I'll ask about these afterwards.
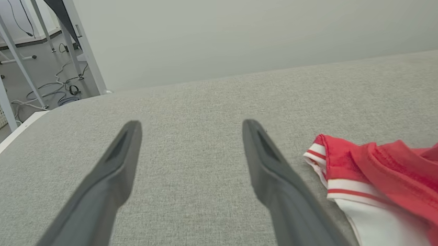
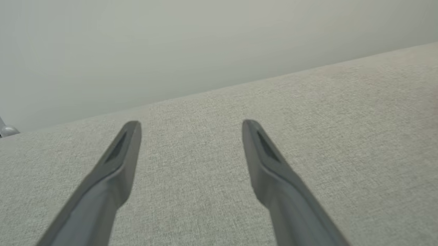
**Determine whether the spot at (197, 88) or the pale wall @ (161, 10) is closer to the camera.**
The pale wall @ (161, 10).

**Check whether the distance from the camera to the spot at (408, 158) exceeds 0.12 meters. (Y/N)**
Y.

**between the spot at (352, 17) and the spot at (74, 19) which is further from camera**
The spot at (352, 17).

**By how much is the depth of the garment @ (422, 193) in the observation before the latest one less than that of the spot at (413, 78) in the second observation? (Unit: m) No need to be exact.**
0.19 meters.

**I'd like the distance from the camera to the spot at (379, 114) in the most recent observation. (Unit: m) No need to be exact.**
0.31 meters.

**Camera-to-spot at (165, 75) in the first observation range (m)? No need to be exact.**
0.76 meters.

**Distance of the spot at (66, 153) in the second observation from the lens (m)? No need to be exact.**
0.30 meters.

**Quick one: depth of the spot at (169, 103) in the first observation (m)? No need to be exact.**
0.42 meters.

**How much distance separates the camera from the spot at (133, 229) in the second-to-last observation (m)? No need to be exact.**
0.24 meters.

